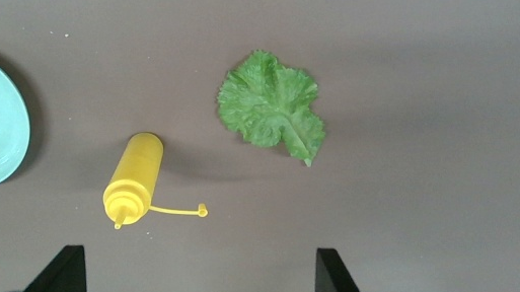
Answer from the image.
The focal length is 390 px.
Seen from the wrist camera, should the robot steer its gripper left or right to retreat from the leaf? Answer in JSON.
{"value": "left"}

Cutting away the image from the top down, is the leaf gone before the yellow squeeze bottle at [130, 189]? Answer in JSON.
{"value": "yes"}

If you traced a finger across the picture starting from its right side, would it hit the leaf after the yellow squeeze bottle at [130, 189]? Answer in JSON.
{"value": "no"}

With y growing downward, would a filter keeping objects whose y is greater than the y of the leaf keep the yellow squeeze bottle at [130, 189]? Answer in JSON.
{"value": "yes"}

